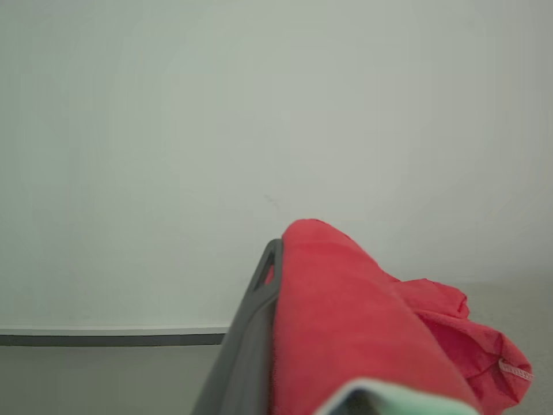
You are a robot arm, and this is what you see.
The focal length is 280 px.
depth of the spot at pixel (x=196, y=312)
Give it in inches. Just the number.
30.0
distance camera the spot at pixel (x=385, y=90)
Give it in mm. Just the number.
610
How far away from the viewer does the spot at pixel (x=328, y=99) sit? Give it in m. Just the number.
0.615
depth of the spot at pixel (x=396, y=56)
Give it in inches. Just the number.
23.3
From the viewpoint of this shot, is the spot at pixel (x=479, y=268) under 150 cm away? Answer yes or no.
Yes
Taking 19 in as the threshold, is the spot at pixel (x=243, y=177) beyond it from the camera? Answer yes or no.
Yes
